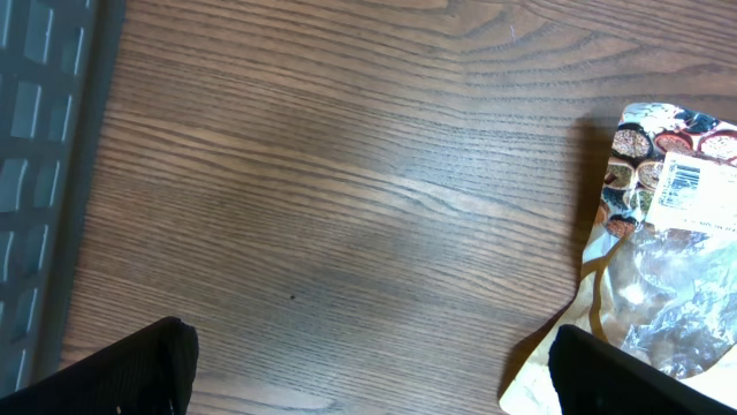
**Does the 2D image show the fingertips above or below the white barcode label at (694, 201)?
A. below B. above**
A

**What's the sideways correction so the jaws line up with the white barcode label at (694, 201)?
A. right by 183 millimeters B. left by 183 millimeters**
A

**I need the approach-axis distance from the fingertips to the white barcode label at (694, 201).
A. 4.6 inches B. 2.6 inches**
A

